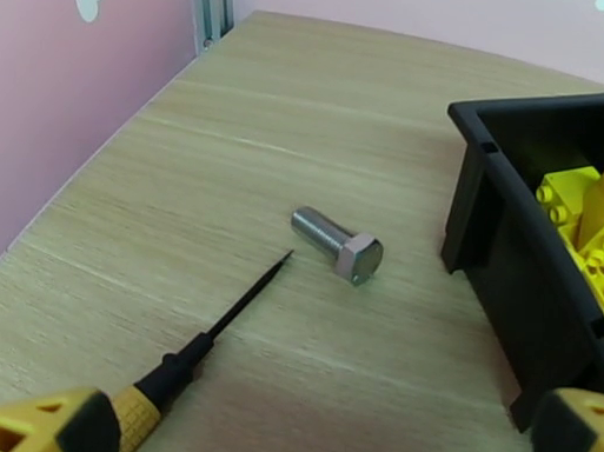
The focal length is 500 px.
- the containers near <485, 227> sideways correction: Right: 7cm.
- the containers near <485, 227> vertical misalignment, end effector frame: Down: 3cm.
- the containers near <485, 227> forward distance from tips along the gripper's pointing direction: 12cm.
